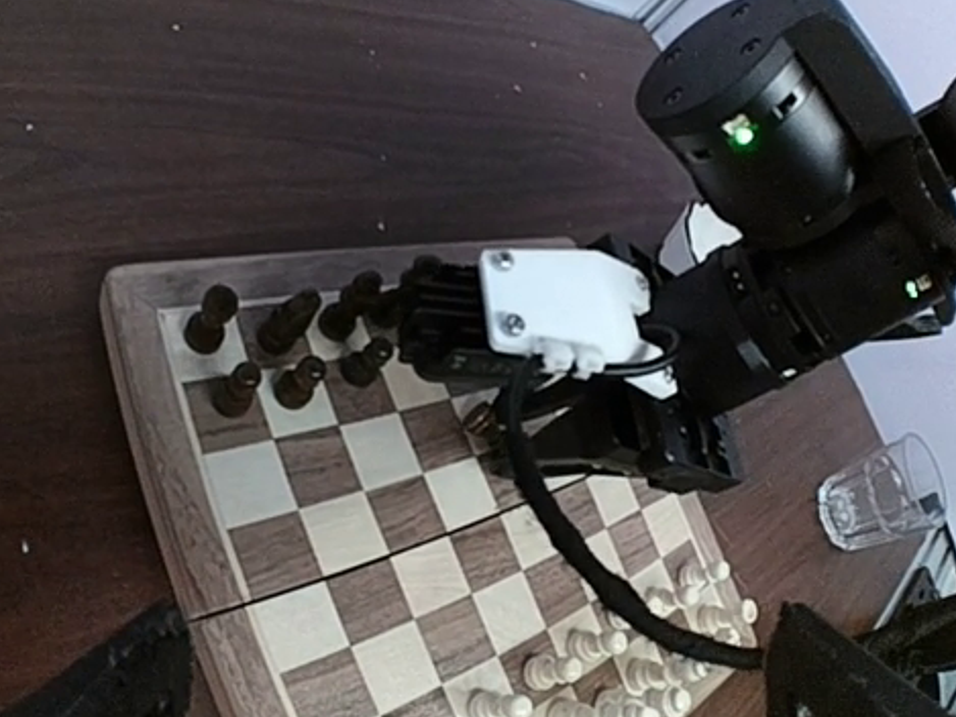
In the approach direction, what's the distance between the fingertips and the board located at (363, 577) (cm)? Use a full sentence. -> Projected onto the approach axis, the distance from the fingertips to the board located at (363, 577) comes to 12 cm.
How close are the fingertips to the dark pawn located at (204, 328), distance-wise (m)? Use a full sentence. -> The Euclidean distance from the gripper fingertips to the dark pawn located at (204, 328) is 0.20 m.
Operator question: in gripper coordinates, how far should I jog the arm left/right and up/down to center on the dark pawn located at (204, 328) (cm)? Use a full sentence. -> To center the dark pawn located at (204, 328) on the tool axis, the gripper moves 11 cm to the left and 3 cm down.
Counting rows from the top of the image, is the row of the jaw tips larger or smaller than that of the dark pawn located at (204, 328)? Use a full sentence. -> The row number is larger for the jaw tips.
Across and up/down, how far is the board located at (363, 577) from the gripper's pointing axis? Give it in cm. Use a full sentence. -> Aligning the claw with the board located at (363, 577) in the gripper's own frame takes 5 cm to the left and 12 cm down.
